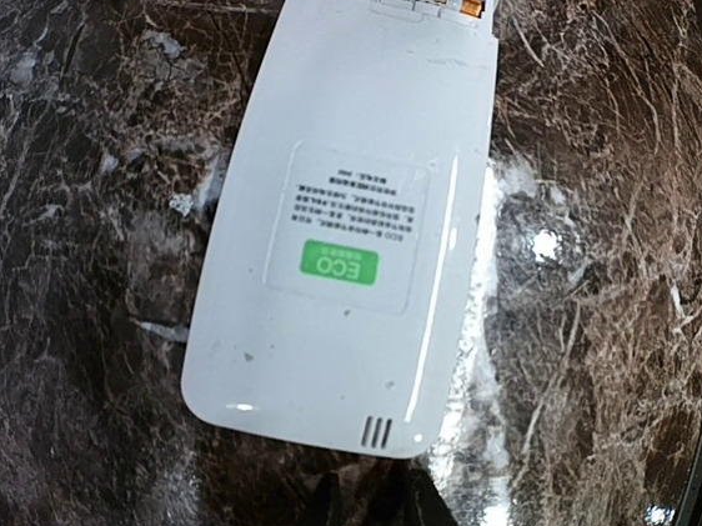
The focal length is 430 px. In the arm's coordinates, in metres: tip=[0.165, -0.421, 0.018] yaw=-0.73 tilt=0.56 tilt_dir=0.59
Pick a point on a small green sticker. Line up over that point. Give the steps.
Small green sticker: pixel (327, 260)
Where the gripper would land: (372, 481)
Gap right in the picture ≈ -0.011 m
Gap up in the picture ≈ 0.052 m
Picture right, in the arm's axes = (cos(yaw), sin(yaw)) = (cos(-0.73), sin(-0.73)) = (0.745, -0.667)
Picture up, in the arm's axes = (-sin(yaw), cos(yaw)) = (0.667, 0.745)
Move = gap right · picture right + gap up · picture up = -0.011 · (0.745, -0.667) + 0.052 · (0.667, 0.745) = (0.026, 0.046) m
Goal = tip + move = (0.165, -0.421) + (0.026, 0.046) = (0.191, -0.375) m
Distance to move = √(0.026² + 0.046²) = 0.053 m
Lined up before moving (within 0.02 m)? 0.053 ≥ 0.02, so no
